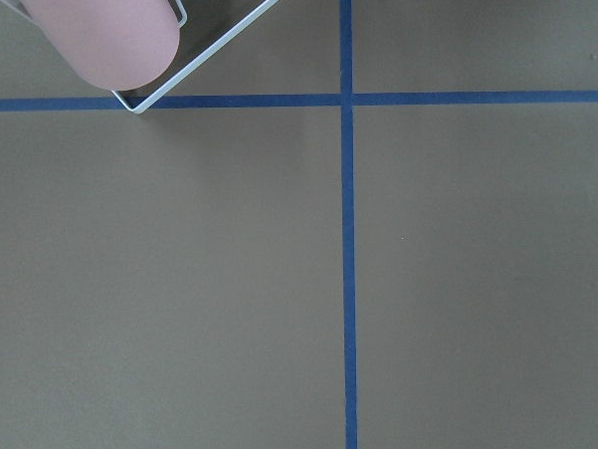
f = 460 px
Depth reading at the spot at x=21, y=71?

37 cm

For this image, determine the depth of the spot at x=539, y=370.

40 cm

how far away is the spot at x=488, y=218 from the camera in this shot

39 cm

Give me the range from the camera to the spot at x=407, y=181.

38 cm

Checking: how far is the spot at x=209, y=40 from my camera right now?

37 cm

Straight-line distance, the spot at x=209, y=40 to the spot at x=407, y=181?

20 cm

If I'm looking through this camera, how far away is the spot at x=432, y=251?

39 cm

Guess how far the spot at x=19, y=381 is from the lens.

39 cm

